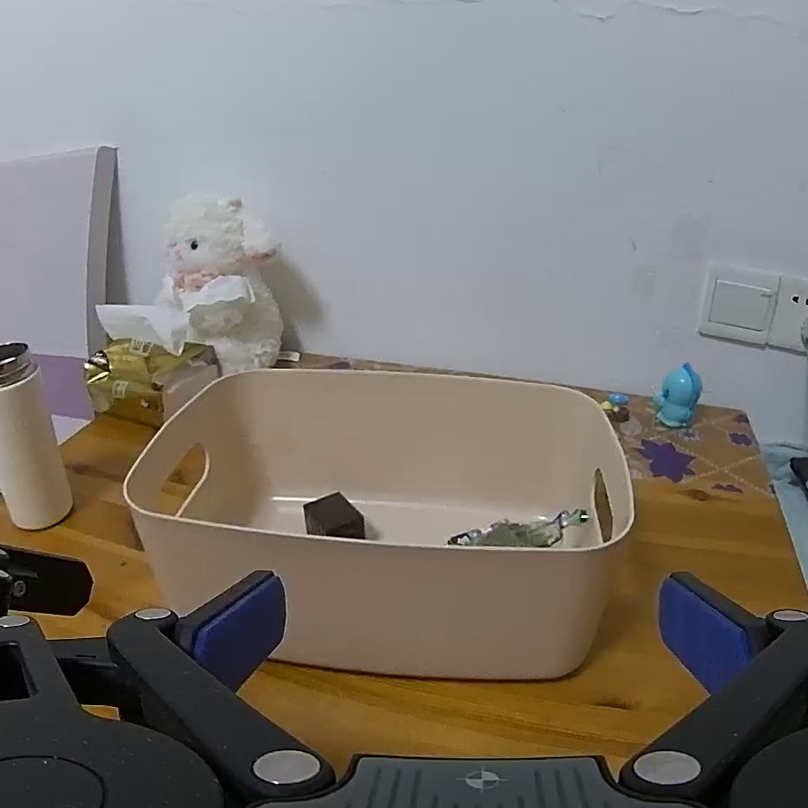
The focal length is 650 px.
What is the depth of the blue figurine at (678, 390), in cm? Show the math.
Real span ~ 7.6 cm
Edges: (667, 427), (688, 363)
Span in the image = sqrt((688 - 667)**2 + (427 - 363)**2) = 67 px
Distance from the camera = focal length * real span / span in the image = 650 * 7.6 / 67 = 73.7 cm
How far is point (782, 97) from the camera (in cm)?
58.2
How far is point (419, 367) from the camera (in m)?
0.81
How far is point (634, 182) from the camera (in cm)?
66.2
